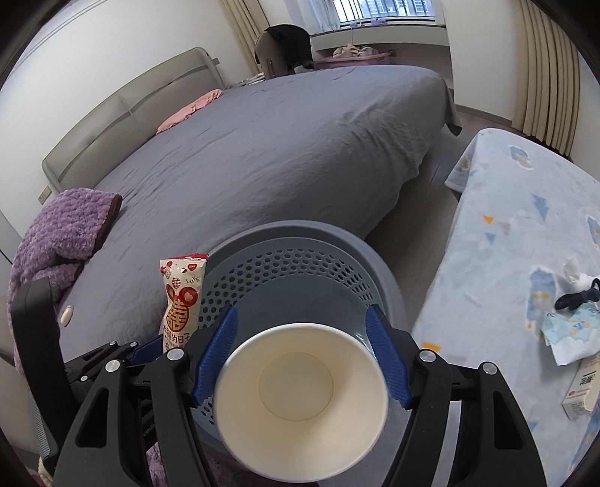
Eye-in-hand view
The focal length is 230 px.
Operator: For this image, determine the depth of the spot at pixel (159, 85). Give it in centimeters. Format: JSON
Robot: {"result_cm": 133.7}
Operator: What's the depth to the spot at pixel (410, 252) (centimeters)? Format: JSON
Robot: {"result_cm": 72.3}
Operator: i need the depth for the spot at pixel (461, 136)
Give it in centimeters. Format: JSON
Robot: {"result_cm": 105.1}
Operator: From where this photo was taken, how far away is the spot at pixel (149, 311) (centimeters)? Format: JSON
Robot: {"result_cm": 26.9}
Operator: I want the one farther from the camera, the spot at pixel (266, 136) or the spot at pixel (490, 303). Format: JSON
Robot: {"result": "spot at pixel (266, 136)"}
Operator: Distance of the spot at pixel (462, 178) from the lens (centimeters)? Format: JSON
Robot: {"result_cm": 43.4}
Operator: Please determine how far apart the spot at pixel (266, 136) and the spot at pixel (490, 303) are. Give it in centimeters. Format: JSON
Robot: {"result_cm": 49.1}
